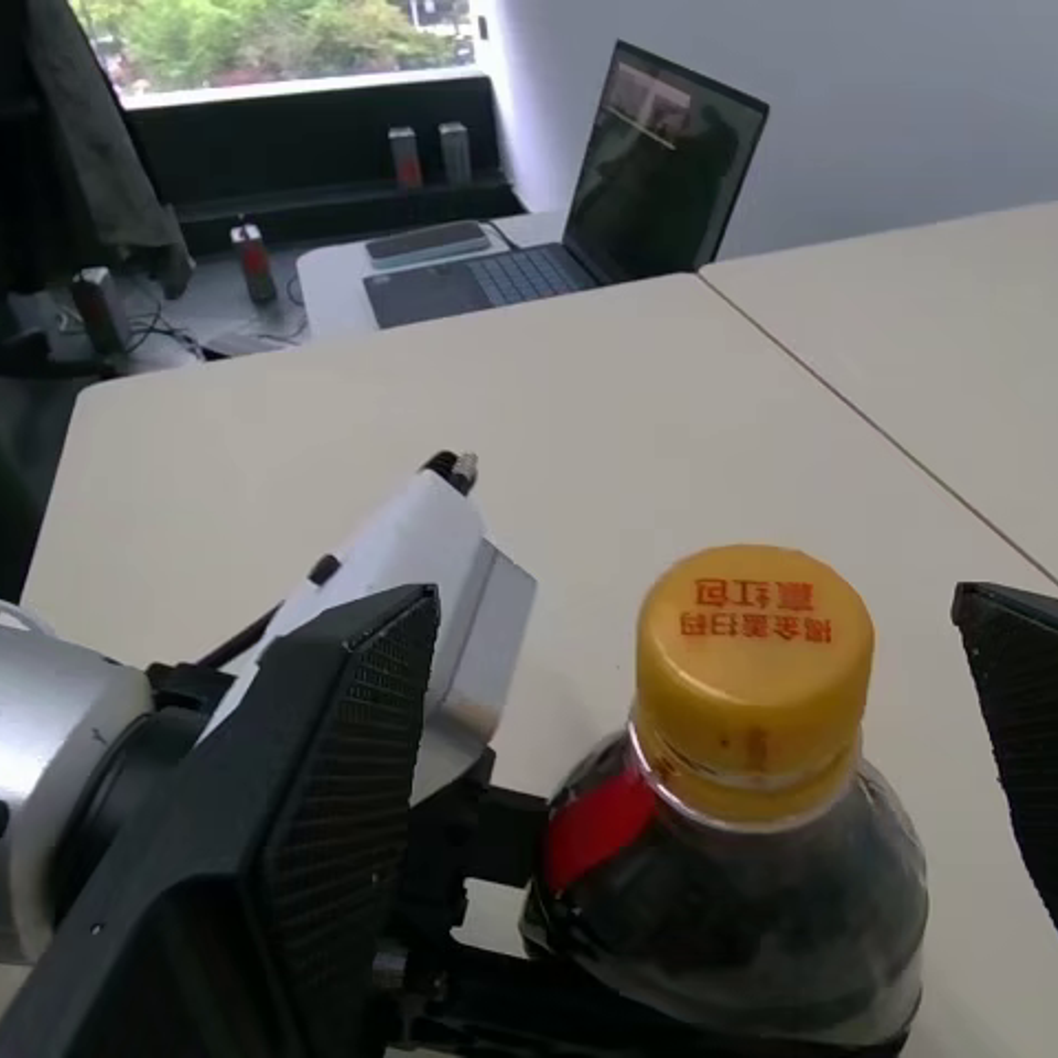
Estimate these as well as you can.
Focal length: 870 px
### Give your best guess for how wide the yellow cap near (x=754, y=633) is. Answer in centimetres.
2.7 cm.

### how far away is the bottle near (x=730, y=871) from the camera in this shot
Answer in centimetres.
11.5 cm.

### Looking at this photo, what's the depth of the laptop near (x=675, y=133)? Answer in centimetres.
85.9 cm.

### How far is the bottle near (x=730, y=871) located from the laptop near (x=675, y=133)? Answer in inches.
34.2 in.

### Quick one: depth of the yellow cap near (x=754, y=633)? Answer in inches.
4.0 in.

